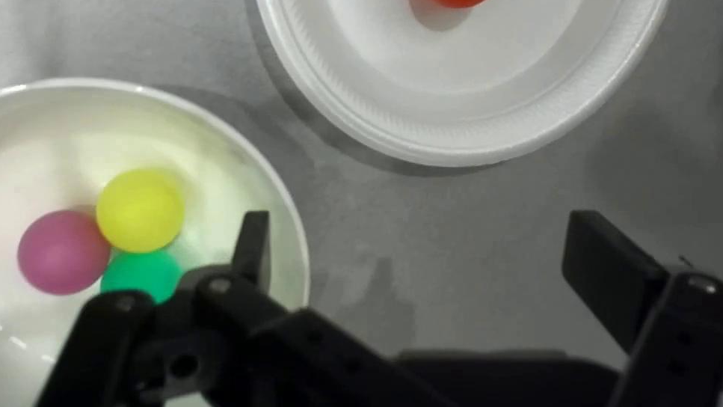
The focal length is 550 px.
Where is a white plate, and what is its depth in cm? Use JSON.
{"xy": [464, 127], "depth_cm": 29.8}
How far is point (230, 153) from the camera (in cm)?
23.8
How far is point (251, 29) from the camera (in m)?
0.28
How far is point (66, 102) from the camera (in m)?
0.22
